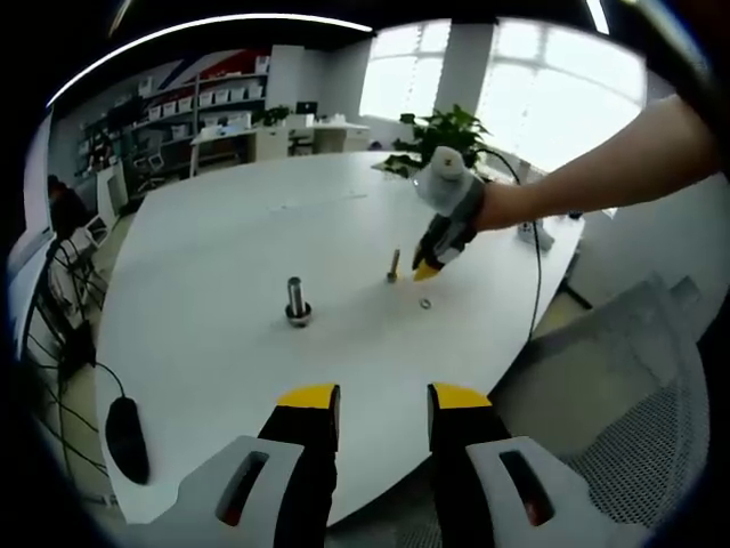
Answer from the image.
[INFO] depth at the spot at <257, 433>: 0.2 m
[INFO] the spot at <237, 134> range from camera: 2.1 m
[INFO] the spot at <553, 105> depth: 1.5 m
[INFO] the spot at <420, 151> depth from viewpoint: 0.9 m
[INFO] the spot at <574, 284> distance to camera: 2.0 m
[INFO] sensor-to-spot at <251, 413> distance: 0.2 m
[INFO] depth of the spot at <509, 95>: 1.8 m
